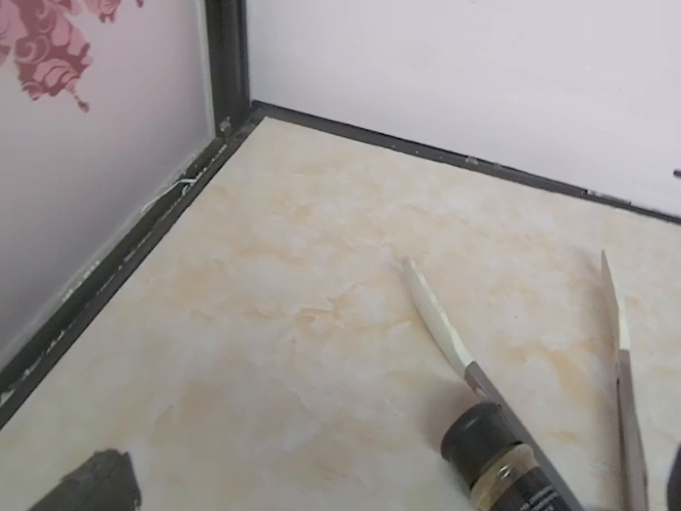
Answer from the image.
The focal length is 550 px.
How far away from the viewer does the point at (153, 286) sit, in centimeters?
41.2

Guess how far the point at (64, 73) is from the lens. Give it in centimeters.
38.9

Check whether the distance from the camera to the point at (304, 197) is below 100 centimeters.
yes

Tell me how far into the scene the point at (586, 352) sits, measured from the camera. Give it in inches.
15.3

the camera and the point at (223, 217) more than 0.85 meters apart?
no

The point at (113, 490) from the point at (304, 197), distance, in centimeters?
39.6

